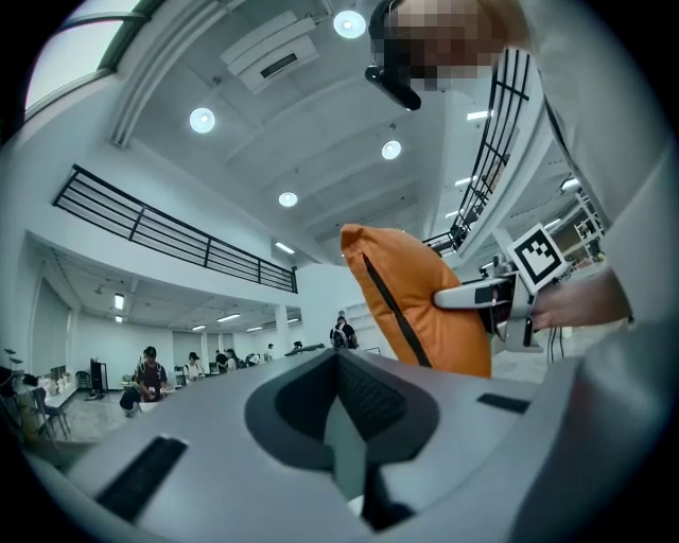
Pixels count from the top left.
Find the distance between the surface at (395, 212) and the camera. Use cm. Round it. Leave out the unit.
713
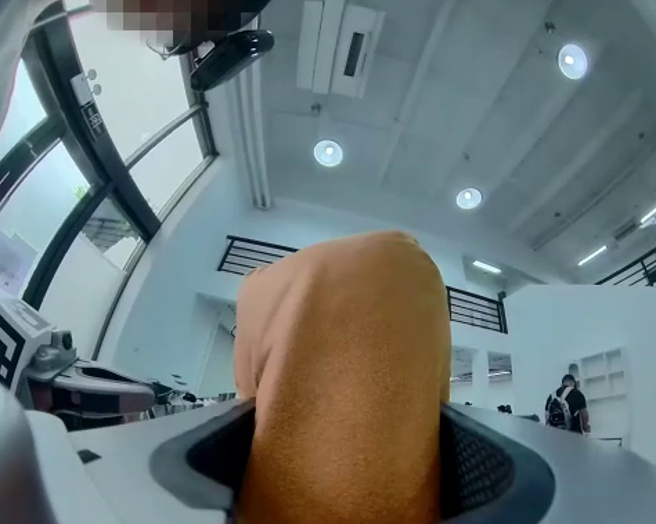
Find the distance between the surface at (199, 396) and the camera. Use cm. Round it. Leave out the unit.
358
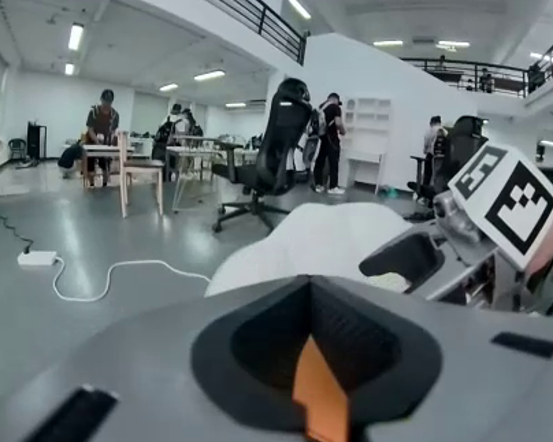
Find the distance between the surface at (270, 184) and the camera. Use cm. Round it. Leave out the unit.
136
